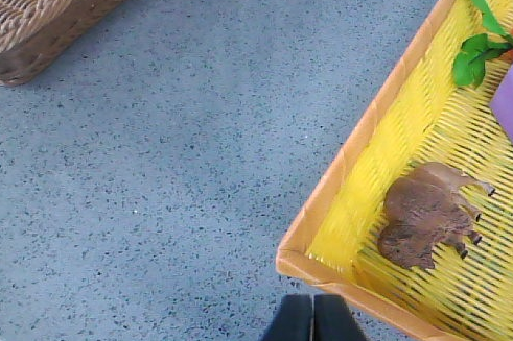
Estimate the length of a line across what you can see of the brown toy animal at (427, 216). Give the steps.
True size ≈ 5.5 cm
Opposite edges: (384, 205), (472, 228)
Size in pixels = √((472 - 384)² + (228 - 205)²) = 91 px
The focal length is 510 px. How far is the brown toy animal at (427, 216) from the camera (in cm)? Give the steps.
Distance = focal length × true size / size in pixels = 510 × 5.5 / 91 = 30.8 cm
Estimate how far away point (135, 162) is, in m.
0.362
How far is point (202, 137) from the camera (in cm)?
37.6
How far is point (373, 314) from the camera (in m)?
0.247
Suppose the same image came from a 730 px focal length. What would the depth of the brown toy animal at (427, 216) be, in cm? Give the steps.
Distance = focal length × true size / size in pixels = 730 × 5.5 / 91 = 44.1 cm
